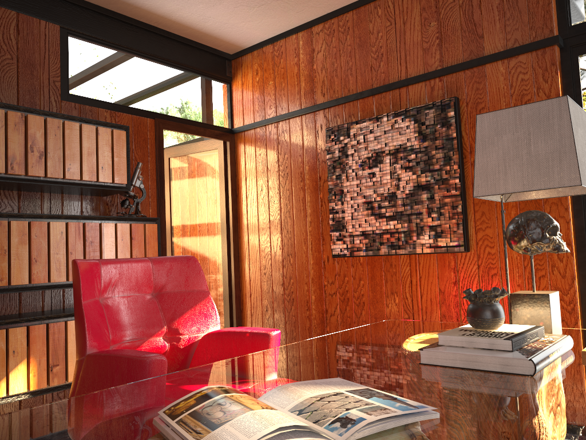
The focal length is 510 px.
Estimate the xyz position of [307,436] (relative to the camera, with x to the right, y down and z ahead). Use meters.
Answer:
(0.02, 0.33, 0.77)

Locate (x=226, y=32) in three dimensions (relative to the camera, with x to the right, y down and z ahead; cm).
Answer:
(-49, -137, 371)

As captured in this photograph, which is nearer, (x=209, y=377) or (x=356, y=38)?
(x=209, y=377)

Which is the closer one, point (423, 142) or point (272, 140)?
point (423, 142)

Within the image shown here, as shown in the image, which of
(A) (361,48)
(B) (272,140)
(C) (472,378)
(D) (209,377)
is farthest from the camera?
(B) (272,140)

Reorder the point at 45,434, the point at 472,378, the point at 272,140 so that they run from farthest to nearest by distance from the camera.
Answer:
the point at 272,140, the point at 472,378, the point at 45,434

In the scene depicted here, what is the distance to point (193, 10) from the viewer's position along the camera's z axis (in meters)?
3.35

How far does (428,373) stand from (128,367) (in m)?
0.87

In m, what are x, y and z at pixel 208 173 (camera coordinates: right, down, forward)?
(-0.69, -0.38, 4.15)

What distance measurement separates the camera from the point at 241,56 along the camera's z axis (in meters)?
4.05

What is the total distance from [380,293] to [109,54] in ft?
7.64

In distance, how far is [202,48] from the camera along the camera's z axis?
152 inches

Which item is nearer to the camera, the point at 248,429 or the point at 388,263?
the point at 248,429

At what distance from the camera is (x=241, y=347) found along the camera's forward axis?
76.3 inches

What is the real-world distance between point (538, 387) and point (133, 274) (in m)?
1.58

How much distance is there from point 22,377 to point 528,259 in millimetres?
2581

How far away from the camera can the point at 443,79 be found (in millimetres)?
2944

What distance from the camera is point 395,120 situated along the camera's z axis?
307 centimetres

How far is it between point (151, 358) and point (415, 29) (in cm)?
250

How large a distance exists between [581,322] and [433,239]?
0.83 m

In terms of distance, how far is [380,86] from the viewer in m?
3.19

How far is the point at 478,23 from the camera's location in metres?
2.82

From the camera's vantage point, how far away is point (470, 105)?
284cm
